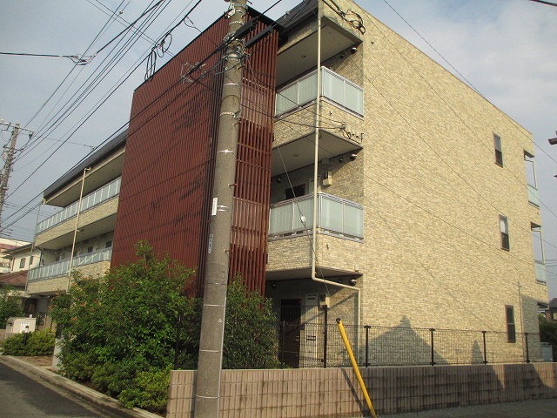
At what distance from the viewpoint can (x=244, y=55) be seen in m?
8.31

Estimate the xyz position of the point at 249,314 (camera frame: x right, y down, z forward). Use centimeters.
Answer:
(-63, 229, 1010)

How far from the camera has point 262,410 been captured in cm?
876

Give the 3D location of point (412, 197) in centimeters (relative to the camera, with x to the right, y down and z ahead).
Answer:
(435, -38, 1518)

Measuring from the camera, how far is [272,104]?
13969 mm

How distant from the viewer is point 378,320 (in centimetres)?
1279

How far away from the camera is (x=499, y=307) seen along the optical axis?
57.7 ft

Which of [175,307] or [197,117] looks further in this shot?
[197,117]

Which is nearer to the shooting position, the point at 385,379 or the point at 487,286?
the point at 385,379

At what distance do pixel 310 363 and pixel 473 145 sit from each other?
11.4 m

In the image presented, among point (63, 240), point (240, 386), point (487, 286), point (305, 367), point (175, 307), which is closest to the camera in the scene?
point (240, 386)

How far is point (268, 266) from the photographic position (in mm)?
12969

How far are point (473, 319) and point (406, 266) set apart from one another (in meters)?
4.12

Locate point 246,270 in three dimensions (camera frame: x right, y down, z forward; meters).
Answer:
(-0.83, 1.60, 12.16)

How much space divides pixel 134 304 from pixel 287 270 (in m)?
4.11

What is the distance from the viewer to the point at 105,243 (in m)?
26.9

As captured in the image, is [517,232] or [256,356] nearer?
[256,356]

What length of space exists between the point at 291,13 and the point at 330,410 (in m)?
11.5

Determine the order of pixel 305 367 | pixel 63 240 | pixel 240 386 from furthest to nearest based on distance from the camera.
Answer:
pixel 63 240
pixel 305 367
pixel 240 386

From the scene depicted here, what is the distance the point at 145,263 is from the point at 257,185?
3605mm

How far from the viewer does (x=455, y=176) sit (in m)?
17.4

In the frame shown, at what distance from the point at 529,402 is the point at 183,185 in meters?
12.1

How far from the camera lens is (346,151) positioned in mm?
14180
